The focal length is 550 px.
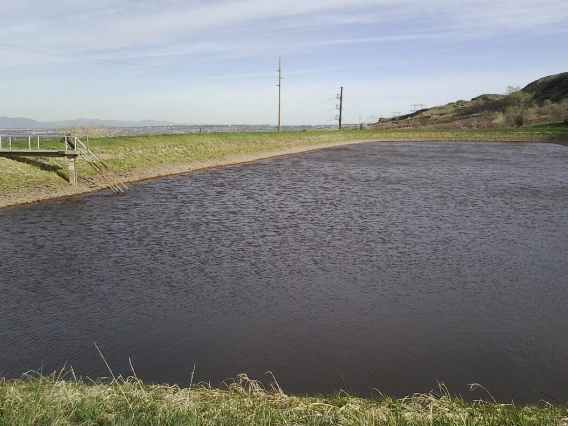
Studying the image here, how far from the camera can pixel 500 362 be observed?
7927 mm

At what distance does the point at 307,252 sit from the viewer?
47.6 feet

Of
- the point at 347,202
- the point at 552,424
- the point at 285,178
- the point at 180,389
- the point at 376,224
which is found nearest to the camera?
the point at 552,424

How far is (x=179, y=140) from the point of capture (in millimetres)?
42215

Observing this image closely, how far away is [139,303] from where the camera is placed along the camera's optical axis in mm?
10489

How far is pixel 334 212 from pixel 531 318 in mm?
11806

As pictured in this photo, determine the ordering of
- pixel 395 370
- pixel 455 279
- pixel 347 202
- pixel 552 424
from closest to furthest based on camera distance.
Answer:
pixel 552 424
pixel 395 370
pixel 455 279
pixel 347 202

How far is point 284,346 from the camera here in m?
8.47

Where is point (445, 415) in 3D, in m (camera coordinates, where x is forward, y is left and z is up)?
(5.45, -1.61, -2.02)

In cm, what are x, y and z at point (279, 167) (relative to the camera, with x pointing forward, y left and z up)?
(4072, 34, 333)

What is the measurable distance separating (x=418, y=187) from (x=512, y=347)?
20.7 metres

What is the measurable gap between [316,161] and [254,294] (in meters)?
35.1

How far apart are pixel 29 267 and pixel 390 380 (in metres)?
9.43

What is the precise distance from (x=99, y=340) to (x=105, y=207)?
1427 centimetres

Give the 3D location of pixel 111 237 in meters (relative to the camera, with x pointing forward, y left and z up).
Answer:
(16.64, 5.18, -0.72)

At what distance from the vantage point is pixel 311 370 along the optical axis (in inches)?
302

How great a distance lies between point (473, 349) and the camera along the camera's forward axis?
835 cm

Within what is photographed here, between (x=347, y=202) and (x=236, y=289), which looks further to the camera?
(x=347, y=202)

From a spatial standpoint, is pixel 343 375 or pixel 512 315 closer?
pixel 343 375

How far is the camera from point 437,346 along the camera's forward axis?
8.46m

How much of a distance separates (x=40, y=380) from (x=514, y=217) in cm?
1726

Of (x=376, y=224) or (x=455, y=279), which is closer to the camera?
(x=455, y=279)

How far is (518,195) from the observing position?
2514 centimetres
